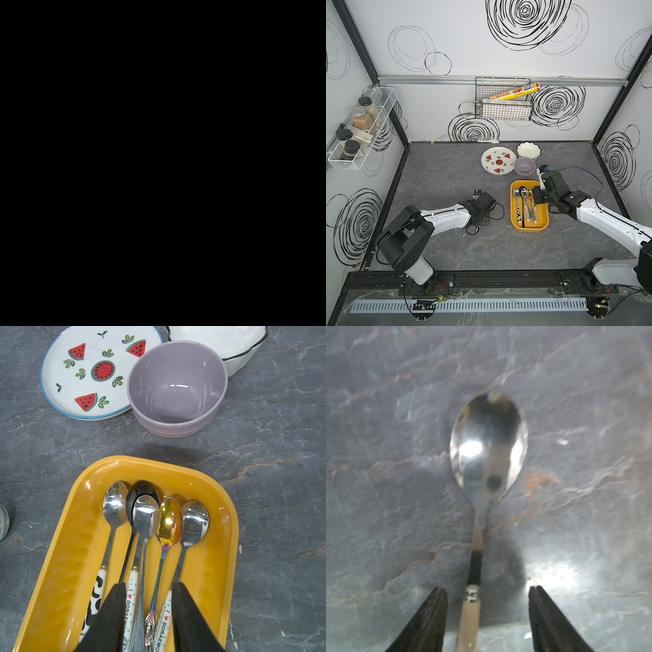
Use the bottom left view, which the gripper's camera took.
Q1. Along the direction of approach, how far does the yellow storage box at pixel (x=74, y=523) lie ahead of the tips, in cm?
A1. roughly 9.6 cm

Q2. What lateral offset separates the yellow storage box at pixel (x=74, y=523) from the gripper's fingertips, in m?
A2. left 0.081 m

